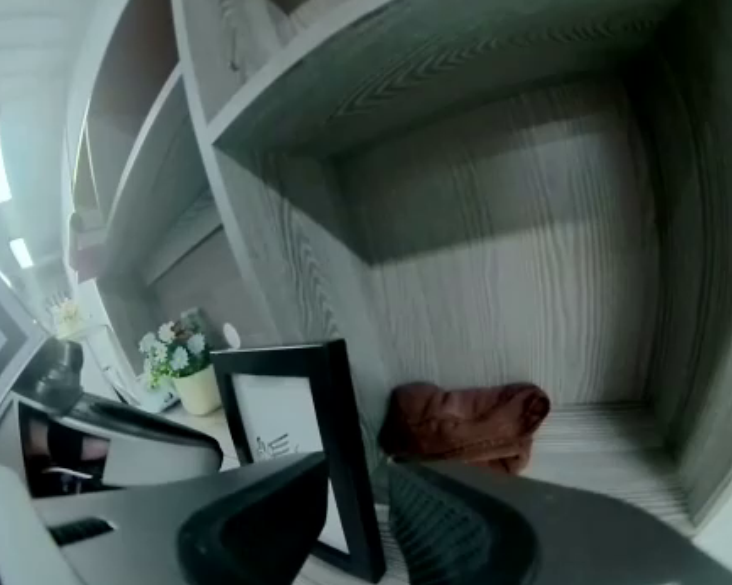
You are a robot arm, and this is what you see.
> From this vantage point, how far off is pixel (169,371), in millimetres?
Approximately 356 millimetres.
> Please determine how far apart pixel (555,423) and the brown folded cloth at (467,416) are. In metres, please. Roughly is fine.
Approximately 0.08 metres.
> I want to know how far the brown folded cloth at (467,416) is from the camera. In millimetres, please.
Approximately 193 millimetres.
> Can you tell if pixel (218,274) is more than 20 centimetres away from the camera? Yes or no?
Yes.
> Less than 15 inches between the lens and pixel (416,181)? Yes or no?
Yes.
